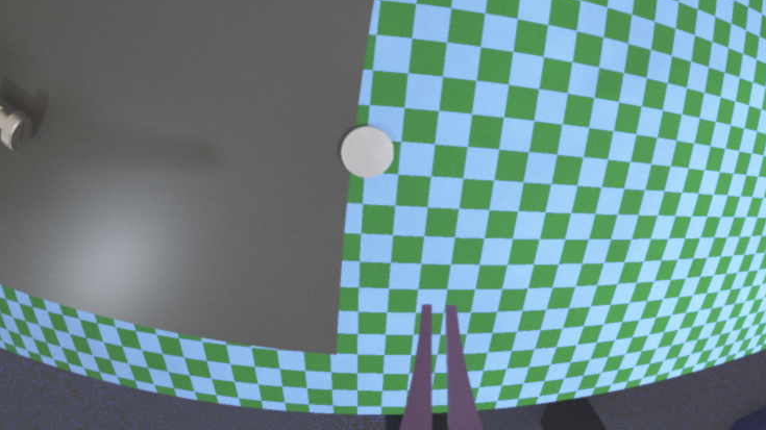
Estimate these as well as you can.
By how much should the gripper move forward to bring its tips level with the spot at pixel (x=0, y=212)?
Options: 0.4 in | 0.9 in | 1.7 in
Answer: 1.7 in
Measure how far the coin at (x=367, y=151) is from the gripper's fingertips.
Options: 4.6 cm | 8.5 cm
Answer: 8.5 cm
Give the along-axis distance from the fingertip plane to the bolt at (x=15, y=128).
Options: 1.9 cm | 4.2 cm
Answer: 4.2 cm
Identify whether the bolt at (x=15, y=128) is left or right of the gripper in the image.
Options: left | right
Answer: left
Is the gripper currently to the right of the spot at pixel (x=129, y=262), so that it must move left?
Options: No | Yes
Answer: Yes
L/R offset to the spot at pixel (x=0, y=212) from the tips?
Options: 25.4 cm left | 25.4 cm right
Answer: 25.4 cm left
